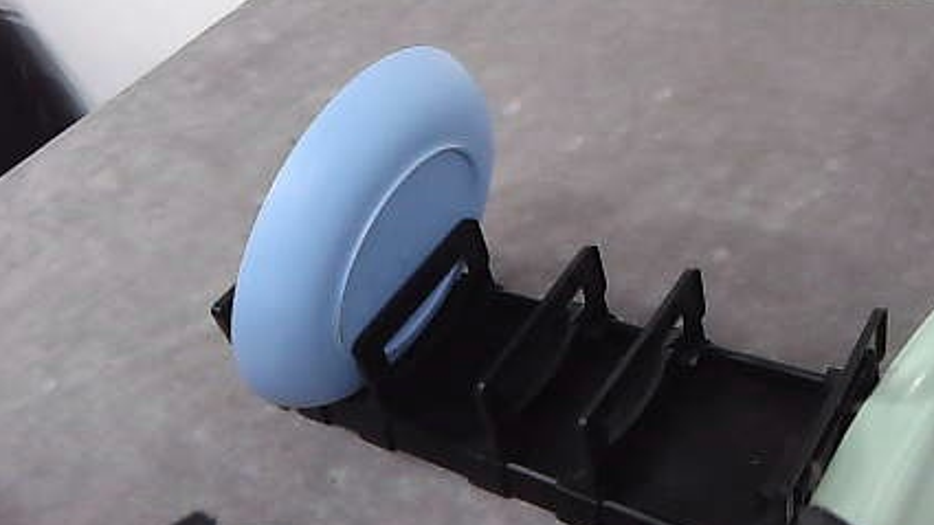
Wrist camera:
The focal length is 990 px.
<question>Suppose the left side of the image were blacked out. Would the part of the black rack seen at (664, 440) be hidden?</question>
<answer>no</answer>
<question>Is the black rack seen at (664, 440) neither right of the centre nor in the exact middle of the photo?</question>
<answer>no</answer>
